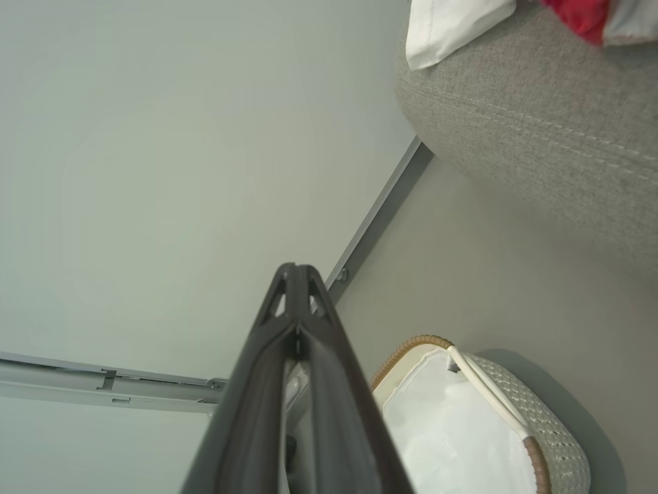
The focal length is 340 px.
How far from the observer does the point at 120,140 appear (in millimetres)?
513

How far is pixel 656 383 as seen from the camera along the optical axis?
14.36 inches

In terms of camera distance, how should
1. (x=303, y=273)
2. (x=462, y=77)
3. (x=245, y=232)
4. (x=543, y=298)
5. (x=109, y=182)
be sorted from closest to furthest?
(x=303, y=273) → (x=462, y=77) → (x=543, y=298) → (x=109, y=182) → (x=245, y=232)

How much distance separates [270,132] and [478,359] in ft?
1.53

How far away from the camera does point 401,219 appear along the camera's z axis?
764 mm

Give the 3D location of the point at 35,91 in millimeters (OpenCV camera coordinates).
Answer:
(-435, -233, 437)

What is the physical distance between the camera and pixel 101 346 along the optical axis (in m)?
0.71

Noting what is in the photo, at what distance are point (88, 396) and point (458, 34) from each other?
33.41 inches

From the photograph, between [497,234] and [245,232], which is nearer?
[497,234]

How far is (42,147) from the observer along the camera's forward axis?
0.47 metres

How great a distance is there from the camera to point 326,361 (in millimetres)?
71

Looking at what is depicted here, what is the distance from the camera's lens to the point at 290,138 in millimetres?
602

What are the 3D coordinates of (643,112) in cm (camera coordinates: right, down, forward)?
(12.7, -5.4, 14.5)

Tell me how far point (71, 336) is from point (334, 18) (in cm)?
81.5

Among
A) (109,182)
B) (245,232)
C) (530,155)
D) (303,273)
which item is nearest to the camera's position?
(303,273)

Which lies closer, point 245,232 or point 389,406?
point 389,406

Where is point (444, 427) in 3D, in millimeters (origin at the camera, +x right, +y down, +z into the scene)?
(159, 250, 484)

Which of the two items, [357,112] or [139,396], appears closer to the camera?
[357,112]

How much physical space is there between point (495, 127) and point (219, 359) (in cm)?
81.7

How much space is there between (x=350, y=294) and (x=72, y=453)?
0.65 m

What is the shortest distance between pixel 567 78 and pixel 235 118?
490 millimetres

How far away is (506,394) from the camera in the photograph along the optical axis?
0.37 meters

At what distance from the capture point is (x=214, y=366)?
2.794 feet
